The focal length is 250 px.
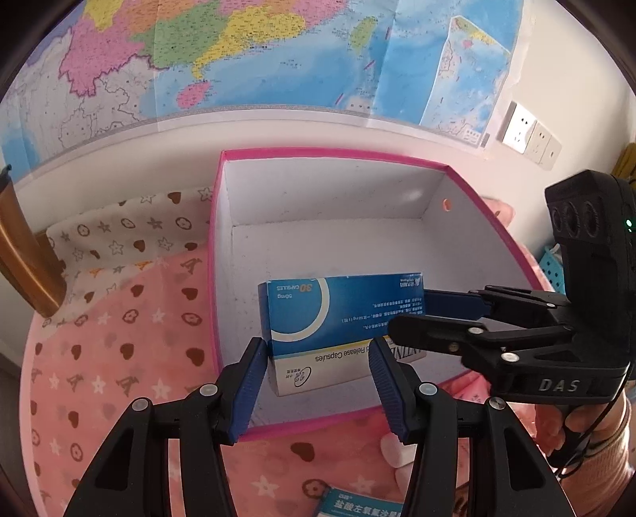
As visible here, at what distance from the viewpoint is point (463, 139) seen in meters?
0.269

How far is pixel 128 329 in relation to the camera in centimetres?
18.7

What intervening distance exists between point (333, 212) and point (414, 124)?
16.1 centimetres

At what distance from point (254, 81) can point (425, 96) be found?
0.197 metres

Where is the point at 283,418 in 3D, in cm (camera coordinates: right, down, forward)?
(-2.8, 10.8, 16.8)

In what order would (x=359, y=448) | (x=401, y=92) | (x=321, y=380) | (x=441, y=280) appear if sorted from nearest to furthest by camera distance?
(x=321, y=380) < (x=359, y=448) < (x=401, y=92) < (x=441, y=280)

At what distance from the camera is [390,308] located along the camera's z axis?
5.35 inches

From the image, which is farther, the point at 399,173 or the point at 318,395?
the point at 399,173

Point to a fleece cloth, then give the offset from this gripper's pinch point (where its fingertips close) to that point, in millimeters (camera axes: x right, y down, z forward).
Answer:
(119, 358), offset (-190, 41, 37)

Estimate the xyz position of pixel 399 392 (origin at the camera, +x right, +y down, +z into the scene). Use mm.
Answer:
(28, 39, 75)

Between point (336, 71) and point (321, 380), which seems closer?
point (321, 380)

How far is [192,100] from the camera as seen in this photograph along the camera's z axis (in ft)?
0.560

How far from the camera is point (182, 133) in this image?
0.639 ft

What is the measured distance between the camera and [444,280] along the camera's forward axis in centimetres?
27.9

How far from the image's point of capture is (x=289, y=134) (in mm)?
235

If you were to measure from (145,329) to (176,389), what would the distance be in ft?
0.230

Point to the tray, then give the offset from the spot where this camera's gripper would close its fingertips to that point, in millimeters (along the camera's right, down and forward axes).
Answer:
[334, 152], offset (16, -166, 98)

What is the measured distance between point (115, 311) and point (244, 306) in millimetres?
151

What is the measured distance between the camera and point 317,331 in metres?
0.120
